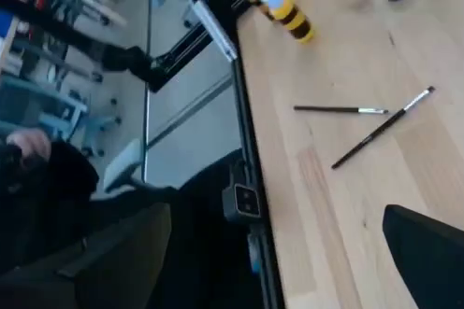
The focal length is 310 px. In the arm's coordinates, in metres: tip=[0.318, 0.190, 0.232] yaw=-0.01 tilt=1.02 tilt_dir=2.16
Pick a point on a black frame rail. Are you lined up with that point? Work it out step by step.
Black frame rail: at (255, 183)
Going straight down, the gripper lands at: (446, 266)
Offset right in the image ~ -0.219 m
Offset up in the image ~ 0.132 m
Image right, in the arm's axes = (cos(yaw), sin(yaw)) = (cos(-0.01), sin(-0.01)) = (1.000, -0.010)
Image up, in the arm's axes = (-sin(yaw), cos(yaw)) = (0.010, 1.000)
Move = offset right * image right + offset up * image up = -0.219 * (1.000, -0.010) + 0.132 * (0.010, 1.000) = (-0.218, 0.134) m
New position = tip + move = (0.318, 0.190) + (-0.218, 0.134) = (0.100, 0.324) m
Distance to move = sqrt((-0.218)**2 + 0.134**2) = 0.256 m
Lined up (within 0.02 m)? 0.256 >= 0.02, so no
